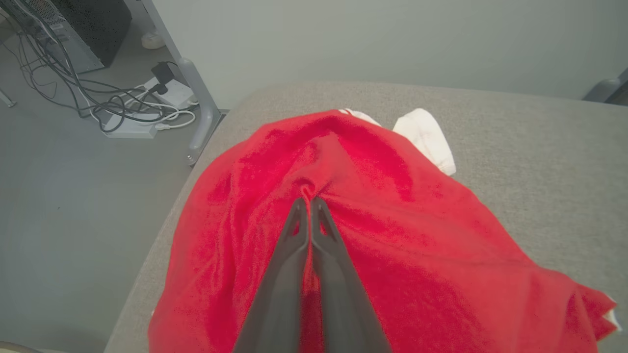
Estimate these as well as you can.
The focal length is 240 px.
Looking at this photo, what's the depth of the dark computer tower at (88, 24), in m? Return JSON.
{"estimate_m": 1.001}
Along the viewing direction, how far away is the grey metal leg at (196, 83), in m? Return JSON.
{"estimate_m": 0.614}
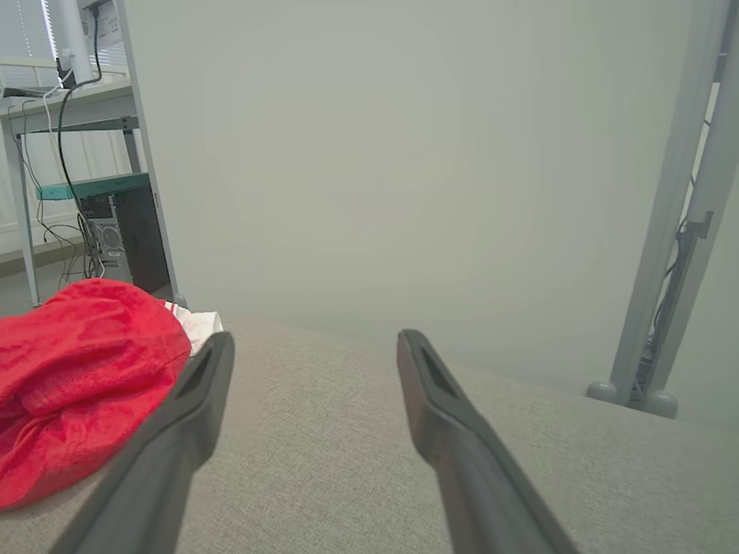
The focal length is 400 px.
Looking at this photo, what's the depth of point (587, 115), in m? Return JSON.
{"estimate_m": 0.539}
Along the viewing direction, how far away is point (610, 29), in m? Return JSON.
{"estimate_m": 0.499}
